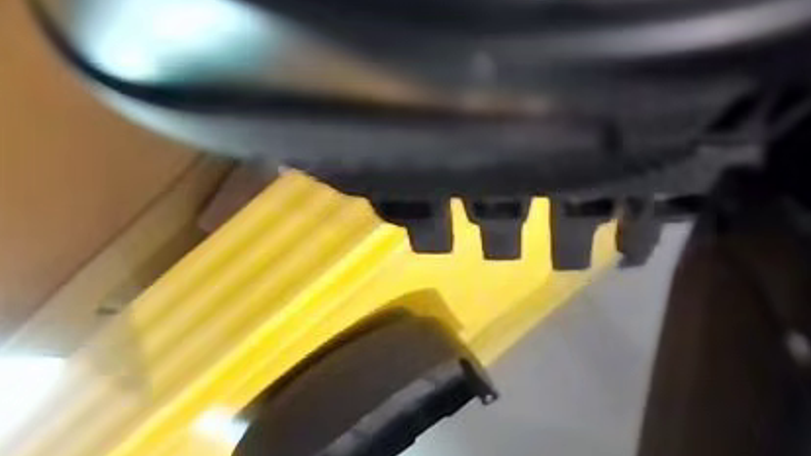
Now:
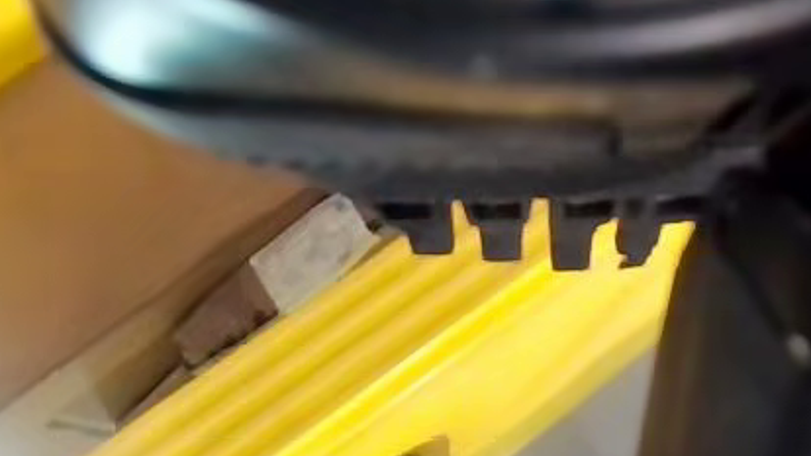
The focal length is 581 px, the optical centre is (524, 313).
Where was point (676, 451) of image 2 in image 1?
on the gripper
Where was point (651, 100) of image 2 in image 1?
on the gripper
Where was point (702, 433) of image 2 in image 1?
on the gripper
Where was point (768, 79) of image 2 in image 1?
on the gripper
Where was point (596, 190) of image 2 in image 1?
on the gripper
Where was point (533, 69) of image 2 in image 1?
on the gripper
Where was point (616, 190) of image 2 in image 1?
on the gripper
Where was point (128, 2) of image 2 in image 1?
on the gripper
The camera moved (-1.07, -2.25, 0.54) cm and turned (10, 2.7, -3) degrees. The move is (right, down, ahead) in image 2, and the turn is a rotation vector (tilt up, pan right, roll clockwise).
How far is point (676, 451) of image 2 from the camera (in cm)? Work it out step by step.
Match in image 1: it moves with the camera, so can't triangulate
Estimated depth ≈ 6.2 cm
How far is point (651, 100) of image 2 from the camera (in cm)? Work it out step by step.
Match in image 1: it moves with the camera, so can't triangulate
Estimated depth ≈ 4.8 cm
